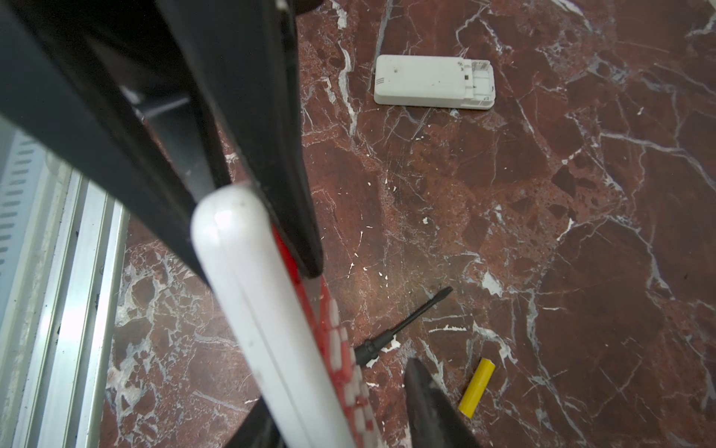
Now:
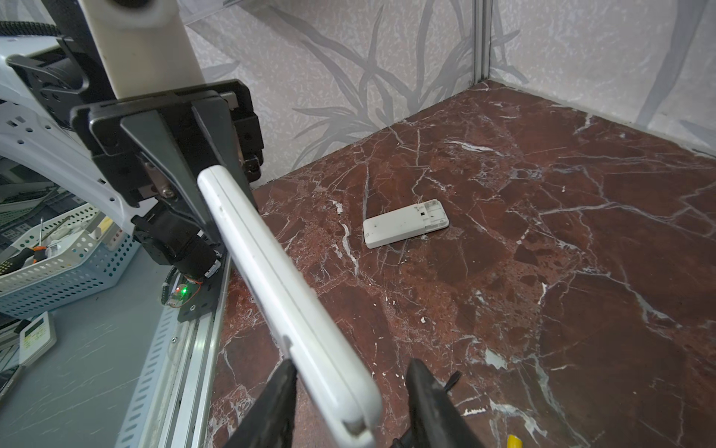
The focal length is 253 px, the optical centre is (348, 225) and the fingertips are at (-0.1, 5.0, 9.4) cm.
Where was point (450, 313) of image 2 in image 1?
[459, 221]
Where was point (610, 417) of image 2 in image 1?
[576, 359]
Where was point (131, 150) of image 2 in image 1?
out of view
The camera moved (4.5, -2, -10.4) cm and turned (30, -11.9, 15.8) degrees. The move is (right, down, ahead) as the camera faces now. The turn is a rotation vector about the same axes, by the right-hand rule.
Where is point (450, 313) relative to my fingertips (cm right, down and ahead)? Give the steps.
In image 1: (459, 221)
Lens distortion: small
Corrected for the turn = (459, 221) rotated by (-30, 11.9, -15.8) degrees = (561, 324)
Shift in x = 561 - 450 = 111 px
Pixels from centre = 561 - 348 = 213 px
Depth = (focal length * move right - pixels from centre * move ahead) / shift = (253 * 4.5 - 213 * (-10.4)) / 111 = (1138.5 - (-2215.2)) / 111 = 3353.7 / 111 = 30.2 cm
Right of the camera: about 12.2 cm
Down from the camera: about 9.8 cm
From the fingertips = (right, down, depth) - fingertips = (12.2, 9.8, 30.2) - (-0.1, 5.0, 9.4) = (12.3, 4.8, 20.8) cm
Would closing now pinch that exact spot? no
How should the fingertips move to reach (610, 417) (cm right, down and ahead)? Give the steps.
In image 1: (576, 359)
Lens distortion: small
Corrected for the turn = (576, 359) rotated by (-30, 11.9, -15.8) degrees = (1020, 567)
Shift in x = 1020 - 610 = 410 px
Pixels from centre = 1020 - 348 = 672 px
Depth = (focal length * move right - pixels from centre * move ahead) / shift = (253 * 4.5 - 672 * (-10.4)) / 410 = (1138.5 - (-6988.8)) / 410 = 8127.3 / 410 = 19.8 cm
Right of the camera: about 20.6 cm
Down from the camera: about 14.1 cm
From the fingertips = (right, down, depth) - fingertips = (20.6, 14.1, 19.8) - (-0.1, 5.0, 9.4) = (20.7, 9.1, 10.4) cm
Would closing now pinch that exact spot? no
